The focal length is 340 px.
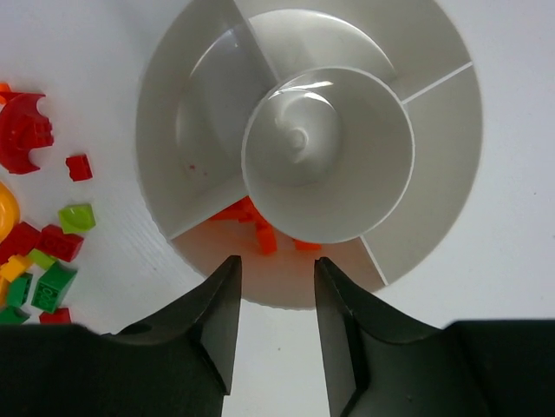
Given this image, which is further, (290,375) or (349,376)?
(290,375)

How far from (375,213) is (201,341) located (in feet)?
0.27

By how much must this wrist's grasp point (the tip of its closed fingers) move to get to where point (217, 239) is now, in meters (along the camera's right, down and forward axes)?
(-0.034, -0.007, 0.037)

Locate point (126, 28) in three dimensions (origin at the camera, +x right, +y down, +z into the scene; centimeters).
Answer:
(-9.4, -11.0, 20.2)

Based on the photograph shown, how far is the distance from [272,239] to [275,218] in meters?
0.08

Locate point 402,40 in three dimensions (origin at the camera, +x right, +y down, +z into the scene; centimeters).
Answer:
(6.0, -8.7, 17.1)

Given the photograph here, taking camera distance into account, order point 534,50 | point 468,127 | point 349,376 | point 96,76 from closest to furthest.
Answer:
point 349,376, point 468,127, point 96,76, point 534,50

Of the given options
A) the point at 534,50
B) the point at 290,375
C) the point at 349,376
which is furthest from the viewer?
the point at 290,375

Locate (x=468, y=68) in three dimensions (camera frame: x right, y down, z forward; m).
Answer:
(0.076, -0.060, 0.139)

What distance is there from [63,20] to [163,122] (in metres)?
0.10

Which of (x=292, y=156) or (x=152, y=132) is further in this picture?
(x=292, y=156)

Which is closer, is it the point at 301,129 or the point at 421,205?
the point at 421,205

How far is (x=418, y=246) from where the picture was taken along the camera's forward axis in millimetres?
163

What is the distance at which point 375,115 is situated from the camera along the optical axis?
139 millimetres

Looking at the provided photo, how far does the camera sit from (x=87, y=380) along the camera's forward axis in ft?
0.12

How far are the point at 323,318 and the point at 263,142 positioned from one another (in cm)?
12.3

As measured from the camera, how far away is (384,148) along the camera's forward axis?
5.51 inches

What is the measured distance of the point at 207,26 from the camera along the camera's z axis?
6.41 inches

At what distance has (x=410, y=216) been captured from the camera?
0.17m

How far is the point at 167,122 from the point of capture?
0.18m

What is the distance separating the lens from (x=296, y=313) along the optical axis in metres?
0.27

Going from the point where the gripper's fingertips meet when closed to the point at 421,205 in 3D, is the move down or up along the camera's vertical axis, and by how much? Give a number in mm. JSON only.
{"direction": "up", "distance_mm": 25}

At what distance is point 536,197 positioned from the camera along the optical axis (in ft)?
0.86

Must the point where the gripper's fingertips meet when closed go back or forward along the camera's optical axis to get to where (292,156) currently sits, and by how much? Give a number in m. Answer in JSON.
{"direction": "forward", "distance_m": 0.065}

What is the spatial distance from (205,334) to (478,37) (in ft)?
0.83

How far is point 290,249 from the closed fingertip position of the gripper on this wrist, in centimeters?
6.1

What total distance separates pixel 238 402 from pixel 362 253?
0.20 m
